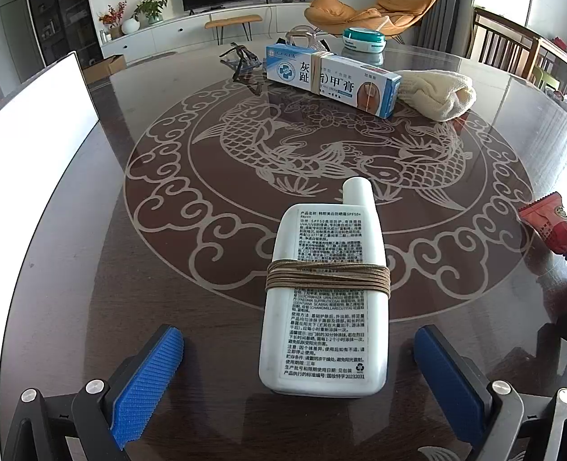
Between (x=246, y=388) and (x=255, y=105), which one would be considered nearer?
(x=246, y=388)

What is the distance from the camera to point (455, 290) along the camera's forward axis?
0.395 feet

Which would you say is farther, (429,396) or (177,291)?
(177,291)

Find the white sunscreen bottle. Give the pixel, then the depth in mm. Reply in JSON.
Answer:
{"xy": [325, 301], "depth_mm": 102}

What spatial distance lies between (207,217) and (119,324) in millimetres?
78

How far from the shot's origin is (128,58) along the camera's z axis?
2.10 meters

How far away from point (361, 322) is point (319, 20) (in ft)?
6.40

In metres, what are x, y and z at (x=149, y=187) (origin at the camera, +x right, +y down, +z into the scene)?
(-0.095, -0.032, 0.178)

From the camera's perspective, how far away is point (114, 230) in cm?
15.6

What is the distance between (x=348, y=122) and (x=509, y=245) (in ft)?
0.52

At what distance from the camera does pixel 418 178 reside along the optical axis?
0.17 meters

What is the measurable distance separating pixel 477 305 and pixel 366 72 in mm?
195

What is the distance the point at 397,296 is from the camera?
0.12 metres

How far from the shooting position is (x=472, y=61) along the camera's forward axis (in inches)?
17.39

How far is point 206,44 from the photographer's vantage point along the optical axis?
214.4cm

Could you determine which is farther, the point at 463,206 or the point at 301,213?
the point at 463,206

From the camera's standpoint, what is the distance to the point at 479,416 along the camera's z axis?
1.94 inches

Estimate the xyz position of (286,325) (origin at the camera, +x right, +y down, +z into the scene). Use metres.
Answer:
(0.001, 0.035, 0.098)
